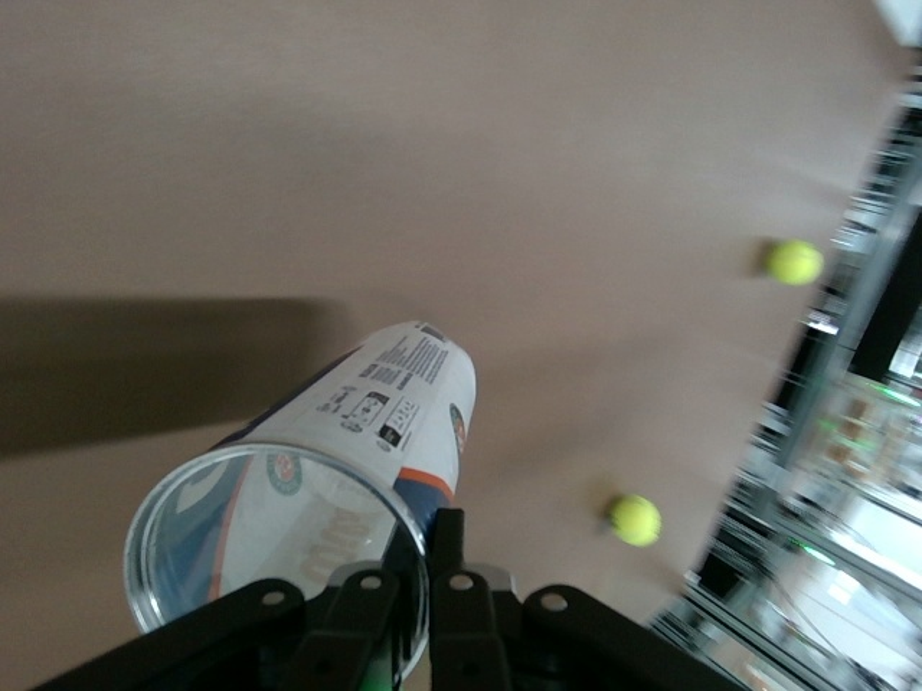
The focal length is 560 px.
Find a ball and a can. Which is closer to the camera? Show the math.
Ball: pixel (636, 514), depth: about 77.3 cm
Can: pixel (314, 510), depth: about 20.5 cm
Comparison: 20.5 < 77.3
Closer to the camera: can
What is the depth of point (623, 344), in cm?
63.3
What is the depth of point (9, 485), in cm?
25.9
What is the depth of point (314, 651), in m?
0.089
